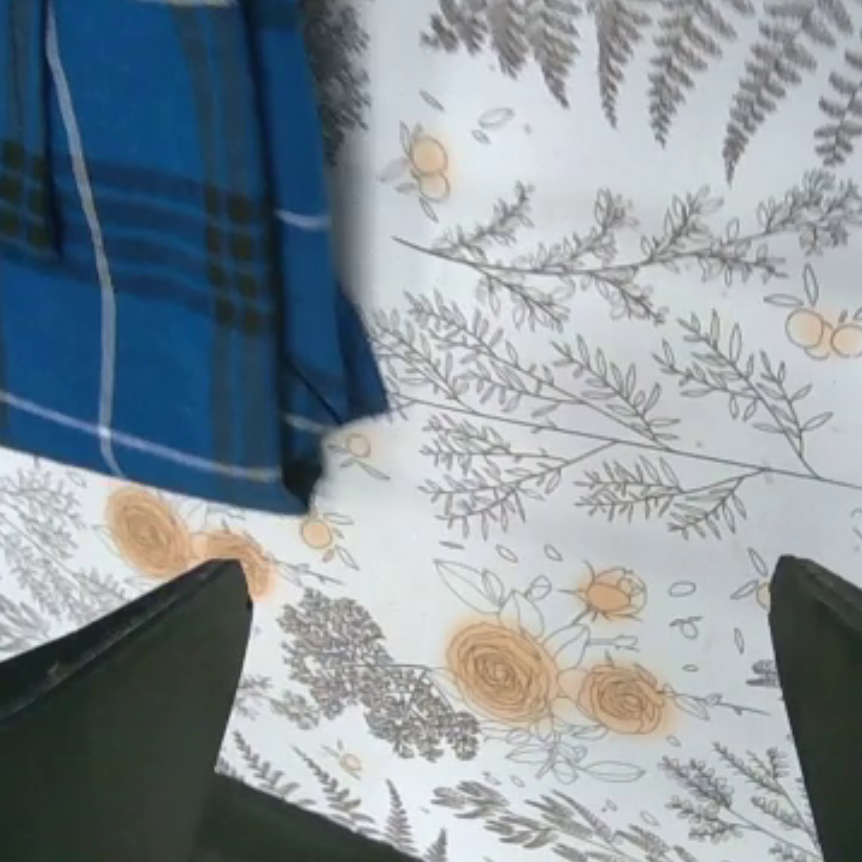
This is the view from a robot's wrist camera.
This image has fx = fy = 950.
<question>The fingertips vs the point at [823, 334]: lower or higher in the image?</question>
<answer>lower</answer>
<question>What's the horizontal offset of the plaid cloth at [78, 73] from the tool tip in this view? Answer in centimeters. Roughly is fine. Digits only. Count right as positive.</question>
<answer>-12</answer>
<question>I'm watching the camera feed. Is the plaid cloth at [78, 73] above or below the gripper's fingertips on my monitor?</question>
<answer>above</answer>
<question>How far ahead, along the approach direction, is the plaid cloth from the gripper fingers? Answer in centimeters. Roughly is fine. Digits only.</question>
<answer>16</answer>
